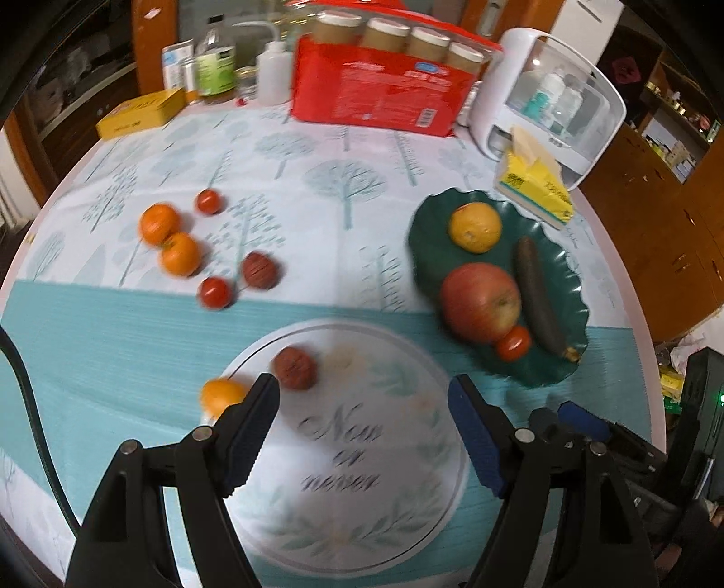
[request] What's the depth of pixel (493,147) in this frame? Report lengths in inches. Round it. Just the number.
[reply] 16
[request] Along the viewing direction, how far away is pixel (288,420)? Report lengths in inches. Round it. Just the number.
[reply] 7
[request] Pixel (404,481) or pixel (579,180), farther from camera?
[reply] pixel (579,180)
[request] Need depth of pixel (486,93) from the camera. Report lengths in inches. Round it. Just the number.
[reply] 14
